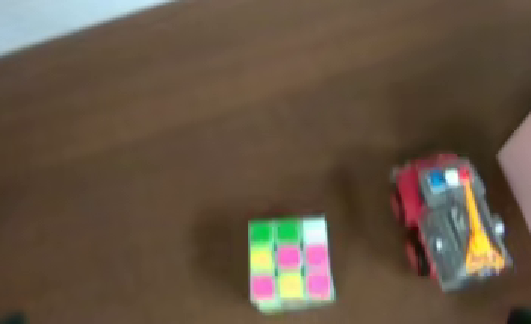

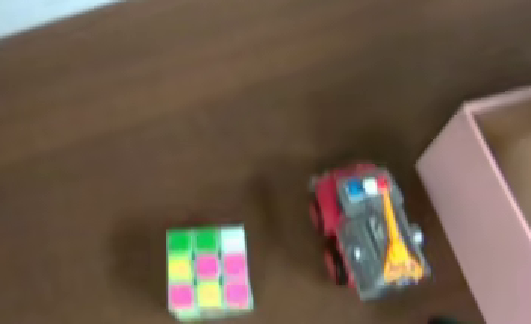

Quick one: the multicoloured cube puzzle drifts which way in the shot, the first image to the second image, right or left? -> left
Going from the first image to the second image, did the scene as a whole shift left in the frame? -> yes
